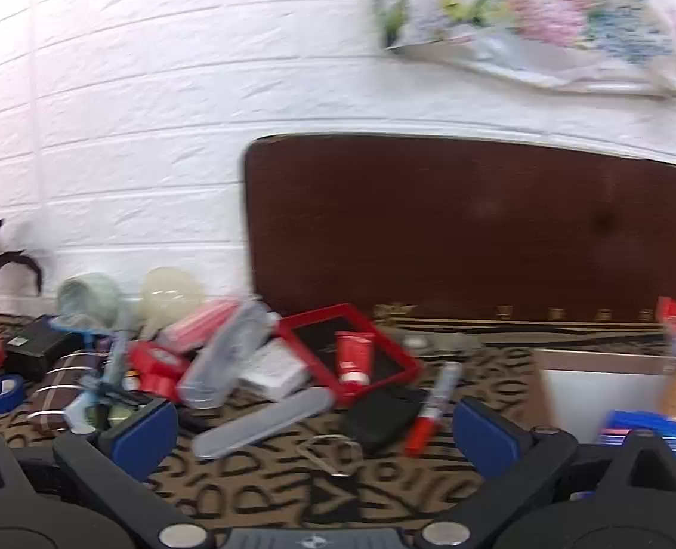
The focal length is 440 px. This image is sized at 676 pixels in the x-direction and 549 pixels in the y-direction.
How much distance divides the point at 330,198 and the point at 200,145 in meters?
0.171

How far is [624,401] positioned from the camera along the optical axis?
0.894 feet

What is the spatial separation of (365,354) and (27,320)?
542mm

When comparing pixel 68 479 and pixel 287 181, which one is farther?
pixel 287 181

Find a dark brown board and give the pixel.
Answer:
(506, 227)

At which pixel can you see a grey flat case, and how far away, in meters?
(262,423), 0.373 meters

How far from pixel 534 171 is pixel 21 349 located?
631 millimetres

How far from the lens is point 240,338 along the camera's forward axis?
0.459 meters

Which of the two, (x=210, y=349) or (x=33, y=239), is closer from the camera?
(x=210, y=349)

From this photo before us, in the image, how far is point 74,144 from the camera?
50.6 centimetres

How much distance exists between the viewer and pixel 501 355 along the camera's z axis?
0.483 m

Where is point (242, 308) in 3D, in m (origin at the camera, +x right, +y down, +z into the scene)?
(-0.108, 0.038, 0.495)

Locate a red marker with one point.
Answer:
(432, 409)

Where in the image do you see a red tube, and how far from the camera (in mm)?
(354, 359), 448 mm

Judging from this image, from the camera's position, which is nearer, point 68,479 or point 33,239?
point 68,479

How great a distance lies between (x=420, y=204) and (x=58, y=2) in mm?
561

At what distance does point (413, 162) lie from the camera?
1.579 ft

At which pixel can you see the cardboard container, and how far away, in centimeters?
(626, 377), 27.0 centimeters

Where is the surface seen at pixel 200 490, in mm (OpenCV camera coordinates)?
(-107, 168, 307)

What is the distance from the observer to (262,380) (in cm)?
42.2

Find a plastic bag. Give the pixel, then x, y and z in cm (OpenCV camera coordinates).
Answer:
(537, 6), at (21.9, -29.4, 38.7)

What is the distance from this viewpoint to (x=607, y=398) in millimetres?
276

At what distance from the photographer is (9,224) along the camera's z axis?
54.9 cm
